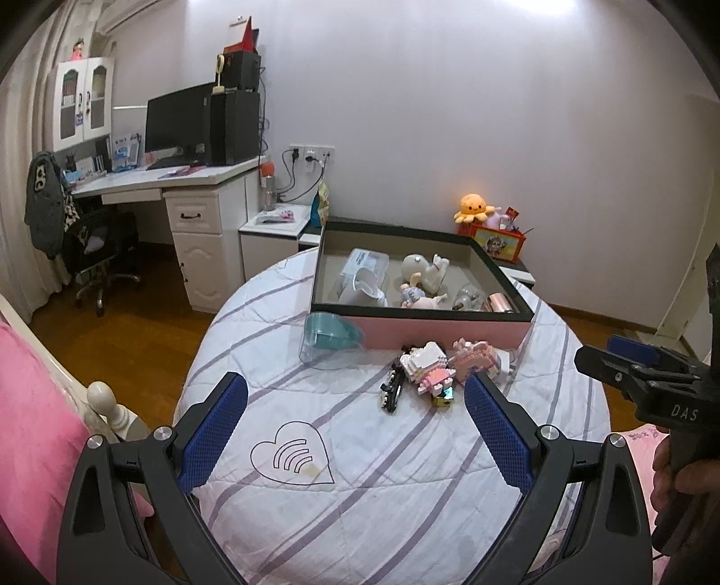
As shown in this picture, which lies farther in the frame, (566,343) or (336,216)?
(336,216)

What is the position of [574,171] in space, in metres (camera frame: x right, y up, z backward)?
(1.303, 0.735, -1.121)

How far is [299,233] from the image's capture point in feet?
4.010

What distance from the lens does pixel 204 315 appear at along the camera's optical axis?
4.359 feet

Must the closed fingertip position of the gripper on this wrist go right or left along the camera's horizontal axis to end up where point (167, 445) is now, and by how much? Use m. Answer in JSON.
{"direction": "left", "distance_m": 0.053}

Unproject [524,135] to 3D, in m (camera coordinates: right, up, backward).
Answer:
(0.917, 0.860, -1.090)

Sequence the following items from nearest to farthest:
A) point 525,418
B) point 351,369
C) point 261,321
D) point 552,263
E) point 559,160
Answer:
point 525,418 < point 351,369 < point 261,321 < point 559,160 < point 552,263

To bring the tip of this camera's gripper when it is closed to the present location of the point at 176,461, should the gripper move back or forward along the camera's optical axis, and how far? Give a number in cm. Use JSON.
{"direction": "back", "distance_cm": 7.4}

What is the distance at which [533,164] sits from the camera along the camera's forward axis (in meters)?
1.167

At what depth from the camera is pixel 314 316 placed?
0.274 m

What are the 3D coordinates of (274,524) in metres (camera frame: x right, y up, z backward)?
(-0.058, -0.168, -0.146)

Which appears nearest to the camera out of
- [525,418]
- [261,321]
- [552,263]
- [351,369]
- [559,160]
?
[525,418]

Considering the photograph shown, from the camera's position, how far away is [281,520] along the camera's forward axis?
0.491 feet

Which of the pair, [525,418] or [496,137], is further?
[496,137]

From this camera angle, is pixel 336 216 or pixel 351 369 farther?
pixel 336 216

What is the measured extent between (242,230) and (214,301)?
0.398 metres

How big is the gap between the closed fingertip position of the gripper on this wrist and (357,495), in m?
0.127

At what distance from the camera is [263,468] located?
183 mm

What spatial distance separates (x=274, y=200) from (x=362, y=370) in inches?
52.19

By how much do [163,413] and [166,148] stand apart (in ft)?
4.628

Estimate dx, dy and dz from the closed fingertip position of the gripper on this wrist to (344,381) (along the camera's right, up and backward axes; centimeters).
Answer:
(-0.9, -5.1, -13.9)

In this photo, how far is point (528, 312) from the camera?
30.4cm

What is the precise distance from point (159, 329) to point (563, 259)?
2.445 metres

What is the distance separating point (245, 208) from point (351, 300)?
1144 mm

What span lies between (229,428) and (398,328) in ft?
0.754

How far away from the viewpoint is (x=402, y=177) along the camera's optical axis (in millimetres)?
1347

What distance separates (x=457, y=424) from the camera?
0.773 feet
